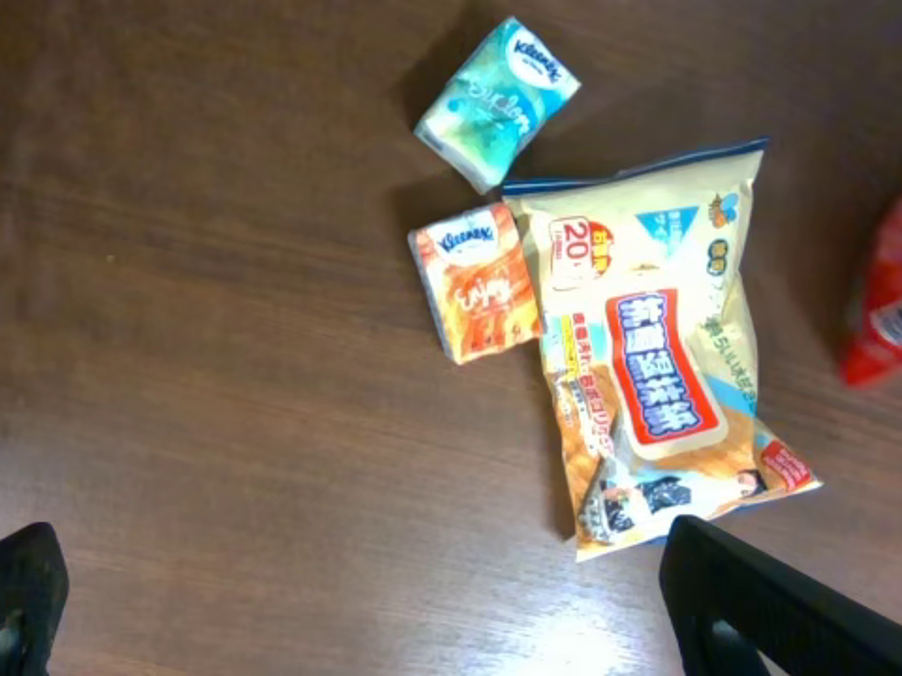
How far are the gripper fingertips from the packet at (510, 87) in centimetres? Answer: 28.4 cm.
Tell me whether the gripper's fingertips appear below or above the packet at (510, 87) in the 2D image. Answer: Below.
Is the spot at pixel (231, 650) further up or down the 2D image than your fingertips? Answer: Down.
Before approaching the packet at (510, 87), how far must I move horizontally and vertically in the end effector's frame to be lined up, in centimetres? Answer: 7.3 cm right and 5.1 cm up.
